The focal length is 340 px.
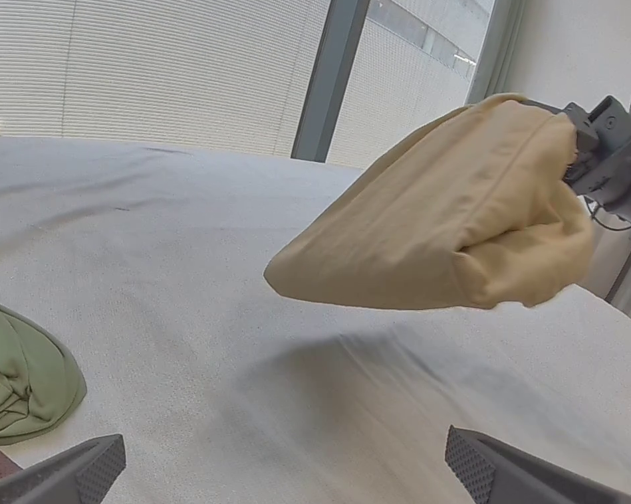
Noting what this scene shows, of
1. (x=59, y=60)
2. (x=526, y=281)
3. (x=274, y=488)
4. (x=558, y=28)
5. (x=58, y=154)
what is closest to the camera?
(x=526, y=281)

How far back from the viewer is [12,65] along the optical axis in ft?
2.367

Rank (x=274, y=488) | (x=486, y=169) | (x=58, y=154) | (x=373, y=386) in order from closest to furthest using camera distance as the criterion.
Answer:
(x=486, y=169) → (x=274, y=488) → (x=373, y=386) → (x=58, y=154)

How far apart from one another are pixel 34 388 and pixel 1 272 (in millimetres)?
192

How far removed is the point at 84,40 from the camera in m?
0.840

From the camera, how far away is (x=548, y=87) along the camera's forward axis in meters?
1.628

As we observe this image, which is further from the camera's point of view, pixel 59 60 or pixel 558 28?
pixel 558 28

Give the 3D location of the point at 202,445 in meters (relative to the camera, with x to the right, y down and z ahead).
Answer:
(-0.078, 0.137, 0.213)

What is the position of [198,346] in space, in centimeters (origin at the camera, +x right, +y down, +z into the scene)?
(-10.7, 8.7, 29.8)

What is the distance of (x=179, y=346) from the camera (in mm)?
289

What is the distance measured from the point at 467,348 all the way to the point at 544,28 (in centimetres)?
210.5

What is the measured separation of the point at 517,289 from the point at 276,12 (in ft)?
4.727

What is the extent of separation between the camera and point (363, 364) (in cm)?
34.8

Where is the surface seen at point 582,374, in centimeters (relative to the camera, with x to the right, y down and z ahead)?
(42.6, 18.6, 45.4)

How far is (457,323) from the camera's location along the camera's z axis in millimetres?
486

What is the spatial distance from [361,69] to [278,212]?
42.95 inches

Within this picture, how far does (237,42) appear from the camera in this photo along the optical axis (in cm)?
116.5

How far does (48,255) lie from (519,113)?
1.529 feet

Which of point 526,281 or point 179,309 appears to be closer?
point 526,281

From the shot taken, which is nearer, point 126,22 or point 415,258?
point 415,258

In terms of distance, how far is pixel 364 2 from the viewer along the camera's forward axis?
4.052ft

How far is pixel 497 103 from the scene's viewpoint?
0.693 ft

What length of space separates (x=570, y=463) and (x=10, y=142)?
124.6 centimetres
